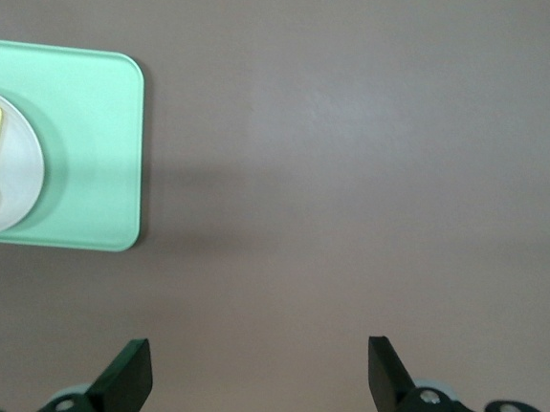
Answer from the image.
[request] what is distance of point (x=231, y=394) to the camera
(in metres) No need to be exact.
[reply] 0.57 m
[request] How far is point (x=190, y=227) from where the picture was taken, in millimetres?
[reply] 530 mm
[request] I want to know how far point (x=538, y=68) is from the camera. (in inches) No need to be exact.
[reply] 20 in
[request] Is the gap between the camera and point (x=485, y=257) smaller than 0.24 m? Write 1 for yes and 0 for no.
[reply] 0
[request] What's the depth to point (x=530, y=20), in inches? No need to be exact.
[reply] 19 in
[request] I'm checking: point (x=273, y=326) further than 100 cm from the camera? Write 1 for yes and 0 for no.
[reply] 0
